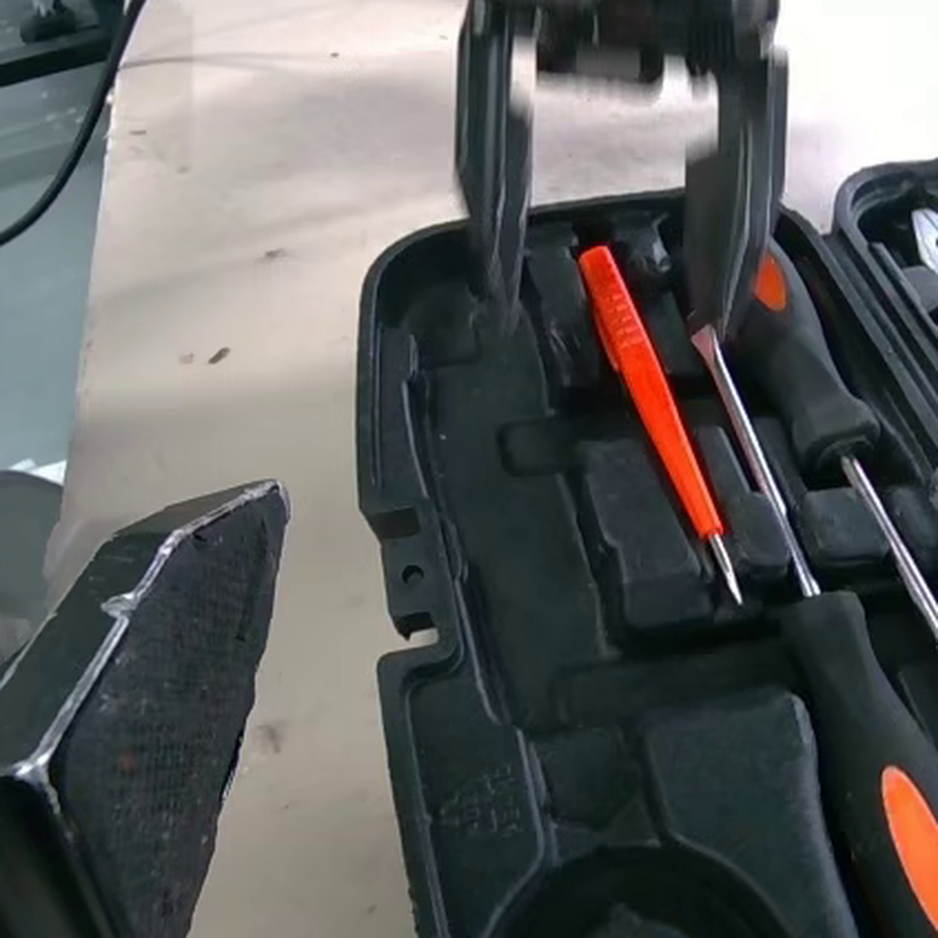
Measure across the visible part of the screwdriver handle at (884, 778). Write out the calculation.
True size ≈ 2.3 cm
Edge pixels: (831, 801), (937, 756)
Size in pixels = √((937 - 831)² + (801 - 756)²) = 115 px
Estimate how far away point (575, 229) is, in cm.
27.1
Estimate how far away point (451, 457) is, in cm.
22.9
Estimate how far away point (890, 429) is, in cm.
22.2
